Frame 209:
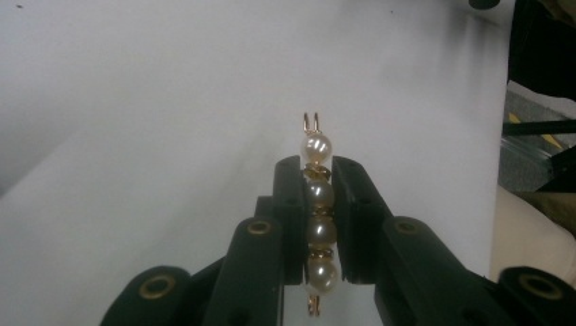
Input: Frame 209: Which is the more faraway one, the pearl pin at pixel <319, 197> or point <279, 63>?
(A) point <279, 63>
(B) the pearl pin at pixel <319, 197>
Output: A
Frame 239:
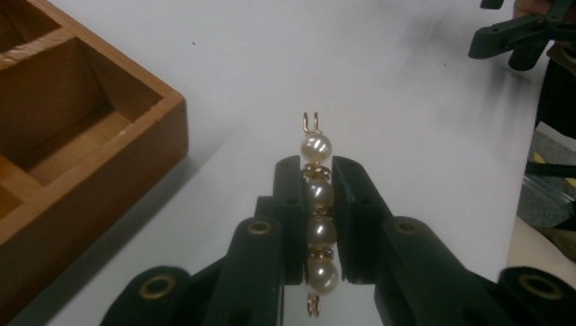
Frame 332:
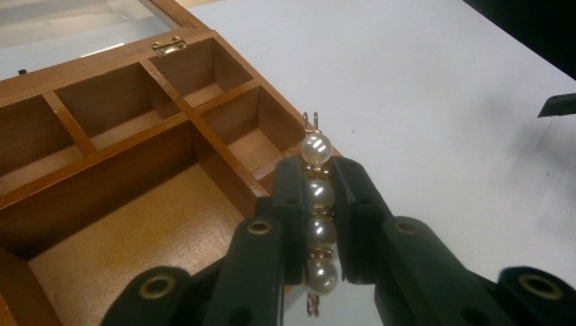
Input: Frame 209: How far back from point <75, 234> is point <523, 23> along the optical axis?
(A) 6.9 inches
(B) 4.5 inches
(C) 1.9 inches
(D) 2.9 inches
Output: A
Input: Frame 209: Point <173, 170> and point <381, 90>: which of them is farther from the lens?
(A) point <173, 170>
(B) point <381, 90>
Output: B
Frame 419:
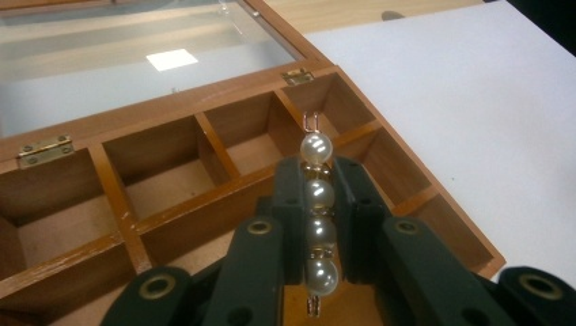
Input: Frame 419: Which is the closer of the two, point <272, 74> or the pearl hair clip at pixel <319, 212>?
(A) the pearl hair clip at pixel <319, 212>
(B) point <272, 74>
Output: A
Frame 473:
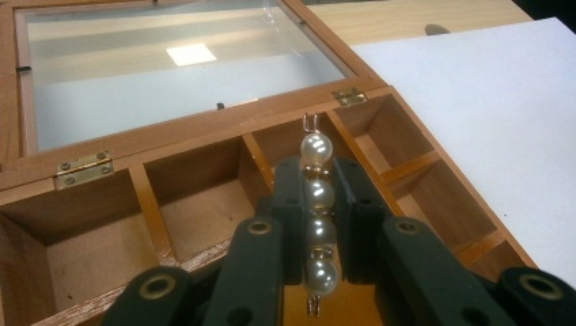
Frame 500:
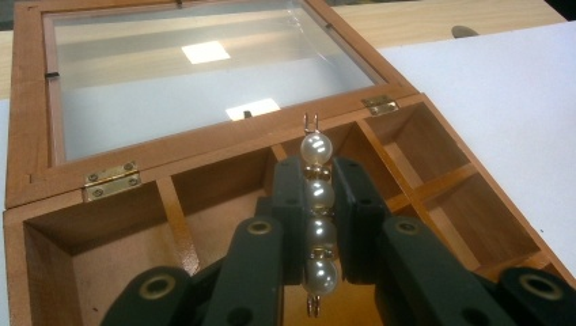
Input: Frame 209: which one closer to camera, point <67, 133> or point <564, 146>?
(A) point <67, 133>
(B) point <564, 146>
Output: A
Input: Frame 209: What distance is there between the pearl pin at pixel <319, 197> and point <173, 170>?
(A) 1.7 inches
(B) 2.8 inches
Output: B
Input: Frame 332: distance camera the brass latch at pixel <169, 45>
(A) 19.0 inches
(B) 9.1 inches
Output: B
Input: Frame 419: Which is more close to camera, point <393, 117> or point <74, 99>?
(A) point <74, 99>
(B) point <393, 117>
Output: A
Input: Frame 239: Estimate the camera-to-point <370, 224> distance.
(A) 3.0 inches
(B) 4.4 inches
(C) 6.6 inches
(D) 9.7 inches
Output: A
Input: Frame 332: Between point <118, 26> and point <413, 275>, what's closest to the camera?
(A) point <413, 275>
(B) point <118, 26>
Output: A
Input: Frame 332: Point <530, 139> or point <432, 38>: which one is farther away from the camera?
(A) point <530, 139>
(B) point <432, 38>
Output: B
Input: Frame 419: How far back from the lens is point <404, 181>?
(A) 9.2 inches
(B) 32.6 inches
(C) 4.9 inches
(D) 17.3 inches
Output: A
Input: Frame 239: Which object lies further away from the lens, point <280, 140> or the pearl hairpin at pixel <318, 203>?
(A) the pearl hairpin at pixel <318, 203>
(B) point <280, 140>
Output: B
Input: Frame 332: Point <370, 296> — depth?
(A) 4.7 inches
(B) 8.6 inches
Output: B
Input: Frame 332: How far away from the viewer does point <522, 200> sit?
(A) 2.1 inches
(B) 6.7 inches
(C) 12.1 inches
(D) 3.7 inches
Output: C
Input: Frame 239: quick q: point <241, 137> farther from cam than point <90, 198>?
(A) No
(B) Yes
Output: B
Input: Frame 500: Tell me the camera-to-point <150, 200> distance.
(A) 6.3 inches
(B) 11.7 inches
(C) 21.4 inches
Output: A
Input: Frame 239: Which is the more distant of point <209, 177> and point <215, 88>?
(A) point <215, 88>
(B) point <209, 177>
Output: A
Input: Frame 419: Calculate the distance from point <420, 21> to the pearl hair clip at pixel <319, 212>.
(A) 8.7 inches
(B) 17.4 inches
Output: B
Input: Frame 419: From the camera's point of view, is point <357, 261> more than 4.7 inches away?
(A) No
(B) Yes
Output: A
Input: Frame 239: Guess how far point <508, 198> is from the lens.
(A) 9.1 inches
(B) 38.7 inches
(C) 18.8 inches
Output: A
